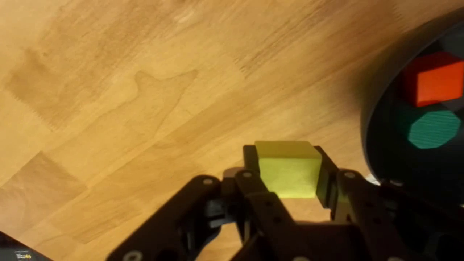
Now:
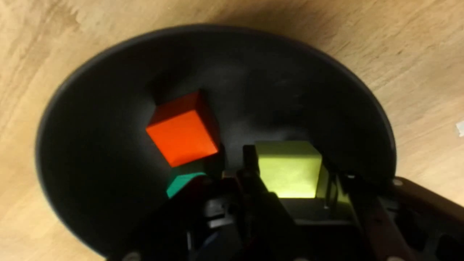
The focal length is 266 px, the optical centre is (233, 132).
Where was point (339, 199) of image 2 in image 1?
on the gripper
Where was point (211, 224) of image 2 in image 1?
on the gripper
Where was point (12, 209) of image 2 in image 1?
[209, 143]
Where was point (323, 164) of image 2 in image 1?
on the gripper
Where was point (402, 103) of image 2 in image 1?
out of view
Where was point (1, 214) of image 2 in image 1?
[196, 148]
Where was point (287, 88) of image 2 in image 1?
out of view
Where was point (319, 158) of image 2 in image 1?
on the gripper
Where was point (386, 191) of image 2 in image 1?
on the gripper
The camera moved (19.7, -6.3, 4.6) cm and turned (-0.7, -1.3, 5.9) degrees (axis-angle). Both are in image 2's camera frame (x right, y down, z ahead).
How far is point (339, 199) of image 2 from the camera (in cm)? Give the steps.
In image 1: it moves with the camera, so can't triangulate
Depth ≈ 12.0 cm
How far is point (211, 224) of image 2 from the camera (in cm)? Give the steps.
In image 1: it moves with the camera, so can't triangulate
Depth ≈ 11.9 cm
